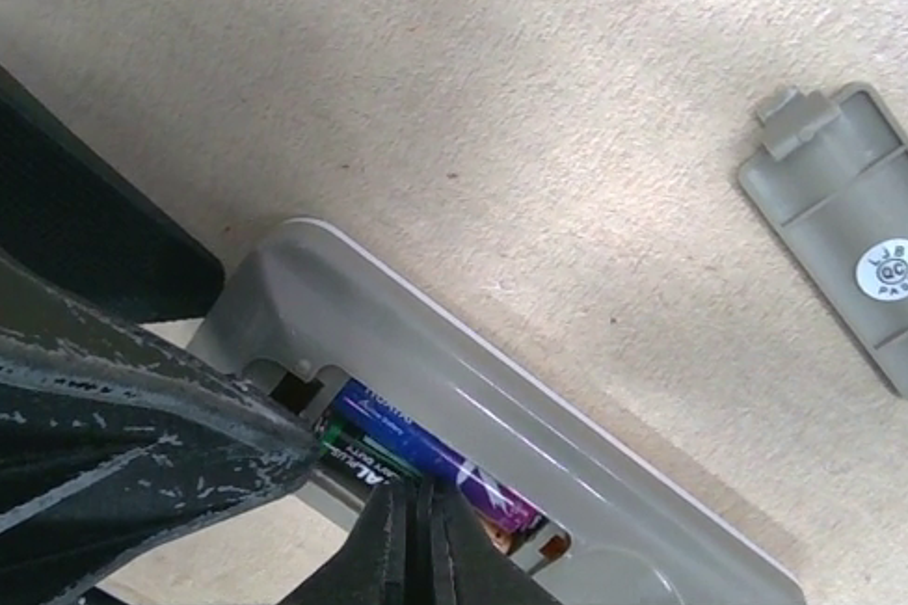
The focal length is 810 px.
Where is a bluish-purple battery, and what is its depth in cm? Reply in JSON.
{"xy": [365, 408], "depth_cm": 14.5}
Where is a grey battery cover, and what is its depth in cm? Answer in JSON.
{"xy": [847, 194], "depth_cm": 13.4}
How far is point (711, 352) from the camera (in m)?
0.152
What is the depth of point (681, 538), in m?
0.149
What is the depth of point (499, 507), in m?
0.149
